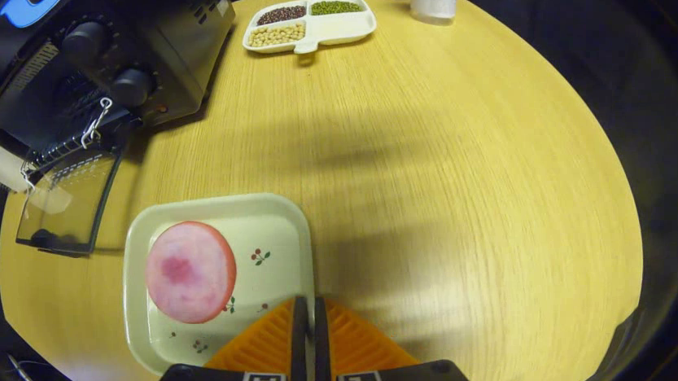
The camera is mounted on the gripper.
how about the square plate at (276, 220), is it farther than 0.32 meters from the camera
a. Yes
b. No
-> b
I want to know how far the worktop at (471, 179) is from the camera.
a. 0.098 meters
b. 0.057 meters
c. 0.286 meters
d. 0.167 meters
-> d
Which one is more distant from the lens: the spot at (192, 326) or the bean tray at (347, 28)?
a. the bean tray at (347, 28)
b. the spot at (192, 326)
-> a
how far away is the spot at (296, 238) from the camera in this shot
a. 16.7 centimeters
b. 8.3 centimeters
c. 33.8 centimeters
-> a
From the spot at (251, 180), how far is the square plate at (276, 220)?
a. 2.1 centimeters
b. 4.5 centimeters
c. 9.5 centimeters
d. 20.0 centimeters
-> b
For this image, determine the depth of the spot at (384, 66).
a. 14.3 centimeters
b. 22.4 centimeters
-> b
